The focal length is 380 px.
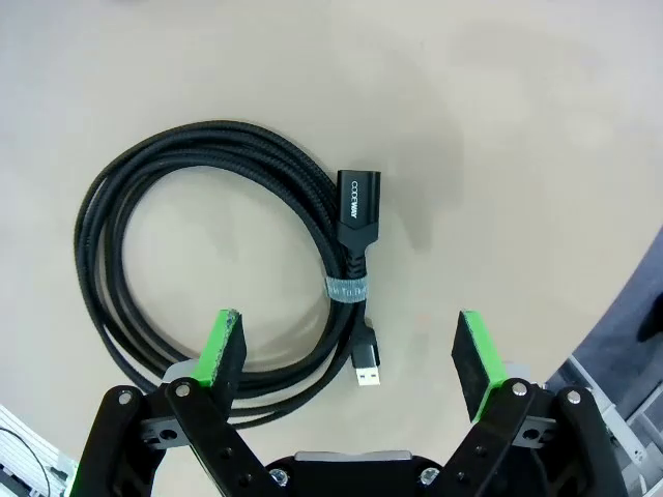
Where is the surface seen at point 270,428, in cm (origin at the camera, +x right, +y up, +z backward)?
(-3.9, -10.7, -21.4)

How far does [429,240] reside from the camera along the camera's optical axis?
0.576ft

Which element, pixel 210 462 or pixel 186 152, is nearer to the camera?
pixel 210 462

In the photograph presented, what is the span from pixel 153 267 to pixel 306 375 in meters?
0.097

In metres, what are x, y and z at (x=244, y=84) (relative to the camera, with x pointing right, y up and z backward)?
(-0.039, 0.076, -0.151)

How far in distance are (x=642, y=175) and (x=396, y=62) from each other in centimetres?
16.1

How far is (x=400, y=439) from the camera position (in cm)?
21.9

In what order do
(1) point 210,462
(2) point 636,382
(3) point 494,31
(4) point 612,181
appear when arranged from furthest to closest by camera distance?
(2) point 636,382, (4) point 612,181, (3) point 494,31, (1) point 210,462

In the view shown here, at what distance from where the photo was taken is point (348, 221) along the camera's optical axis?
0.153 meters

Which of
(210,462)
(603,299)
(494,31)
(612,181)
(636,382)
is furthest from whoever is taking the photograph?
(636,382)

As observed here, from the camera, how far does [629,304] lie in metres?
1.222

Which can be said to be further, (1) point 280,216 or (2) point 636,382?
(2) point 636,382

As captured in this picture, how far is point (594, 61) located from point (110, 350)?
0.303 m

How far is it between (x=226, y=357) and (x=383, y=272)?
90mm

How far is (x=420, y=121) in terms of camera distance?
15.7 cm

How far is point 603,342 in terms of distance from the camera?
127.8 centimetres

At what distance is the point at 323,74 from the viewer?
0.150 metres

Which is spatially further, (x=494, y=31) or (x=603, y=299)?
(x=603, y=299)

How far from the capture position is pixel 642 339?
1280mm

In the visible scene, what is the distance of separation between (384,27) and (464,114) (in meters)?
0.054

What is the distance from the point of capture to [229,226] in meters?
0.172

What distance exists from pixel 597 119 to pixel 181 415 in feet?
0.734

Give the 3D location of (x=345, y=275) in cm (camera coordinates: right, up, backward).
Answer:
(0.5, -0.8, -16.5)
